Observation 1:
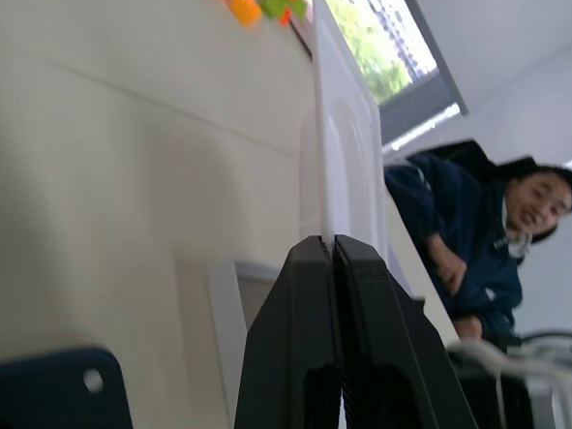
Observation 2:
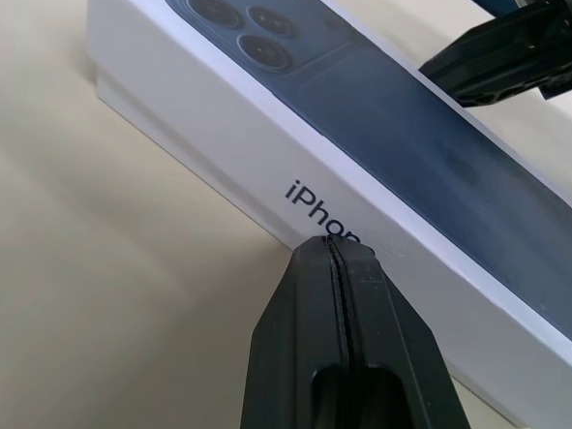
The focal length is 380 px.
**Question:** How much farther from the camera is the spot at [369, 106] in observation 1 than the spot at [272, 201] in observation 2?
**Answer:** 88 mm.

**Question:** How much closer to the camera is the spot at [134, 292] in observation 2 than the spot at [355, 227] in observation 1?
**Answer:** 70 mm.

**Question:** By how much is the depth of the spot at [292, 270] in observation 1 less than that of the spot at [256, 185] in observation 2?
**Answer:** 26 mm.

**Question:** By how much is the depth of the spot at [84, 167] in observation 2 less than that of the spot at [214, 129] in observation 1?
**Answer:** 188 mm.

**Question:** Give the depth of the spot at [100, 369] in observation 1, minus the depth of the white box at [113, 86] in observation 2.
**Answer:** 27 mm.

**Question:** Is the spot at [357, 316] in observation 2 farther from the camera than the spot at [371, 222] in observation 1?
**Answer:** No.

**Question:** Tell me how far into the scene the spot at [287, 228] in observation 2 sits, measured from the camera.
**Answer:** 104 mm.

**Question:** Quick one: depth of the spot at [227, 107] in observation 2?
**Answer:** 93 mm.

